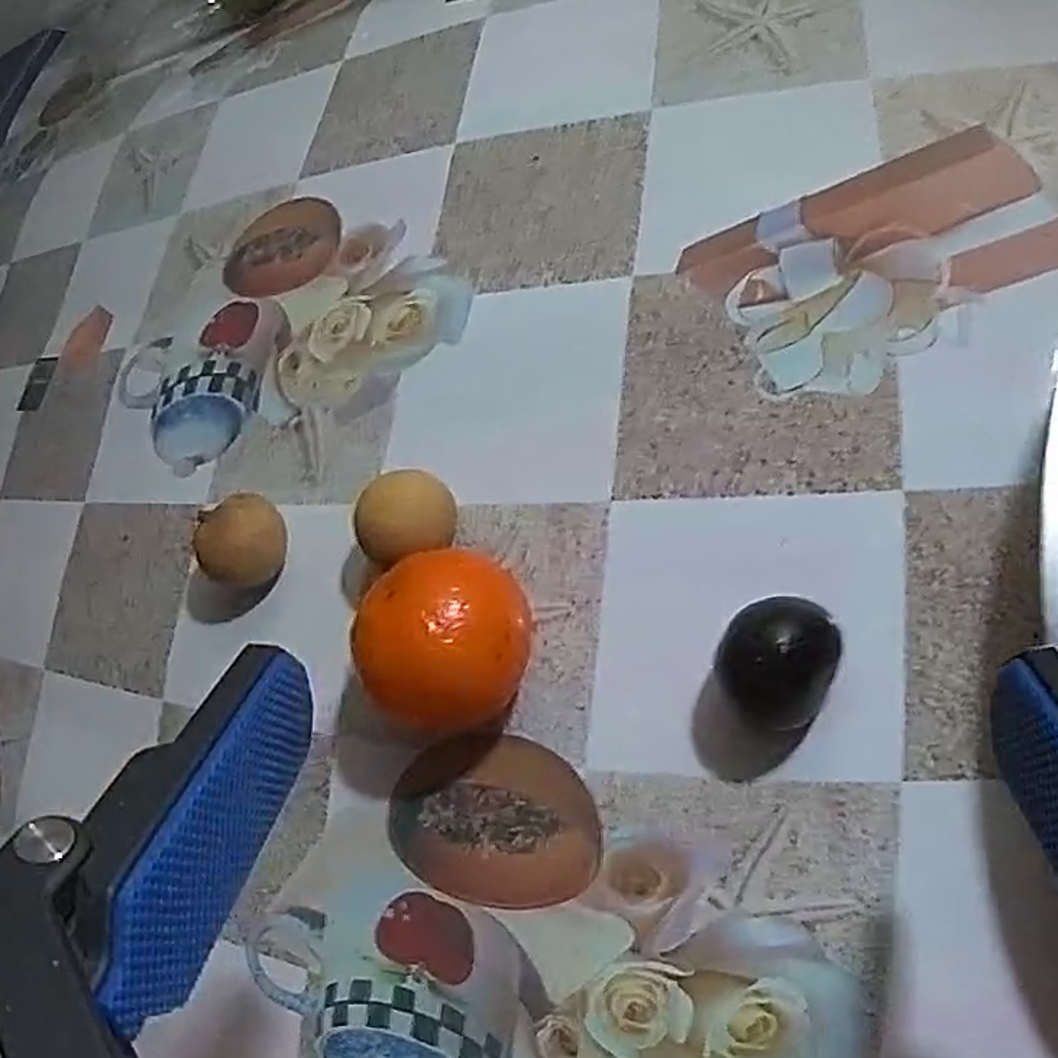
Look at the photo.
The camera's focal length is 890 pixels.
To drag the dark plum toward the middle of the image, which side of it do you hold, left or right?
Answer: left
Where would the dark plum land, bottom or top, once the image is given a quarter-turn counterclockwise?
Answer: top
